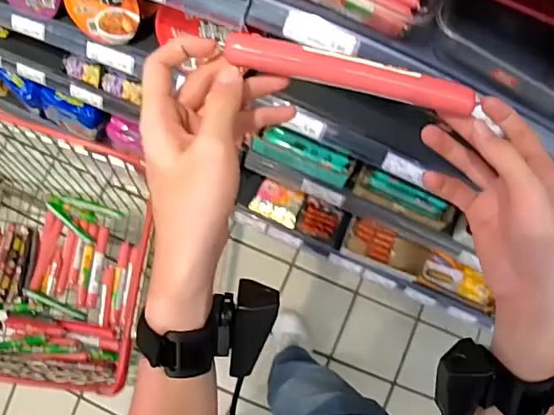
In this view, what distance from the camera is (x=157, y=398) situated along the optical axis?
0.322m

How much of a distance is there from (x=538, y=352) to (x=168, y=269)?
9.50 inches

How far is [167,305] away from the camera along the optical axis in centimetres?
31.1

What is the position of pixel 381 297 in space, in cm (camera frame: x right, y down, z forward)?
(30.9, 26.7, 149.8)

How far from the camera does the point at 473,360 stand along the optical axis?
12.36 inches

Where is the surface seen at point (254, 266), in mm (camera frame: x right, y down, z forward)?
(-65, 173, 1514)

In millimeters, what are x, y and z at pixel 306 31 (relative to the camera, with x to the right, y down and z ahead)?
(35, -224, 632)

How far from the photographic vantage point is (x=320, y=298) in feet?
4.829

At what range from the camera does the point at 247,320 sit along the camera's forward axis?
1.135ft

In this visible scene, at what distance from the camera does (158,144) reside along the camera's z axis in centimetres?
30.1

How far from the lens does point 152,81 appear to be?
1.026ft

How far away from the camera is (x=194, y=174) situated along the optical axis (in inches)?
11.52

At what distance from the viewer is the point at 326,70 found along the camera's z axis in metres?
0.331
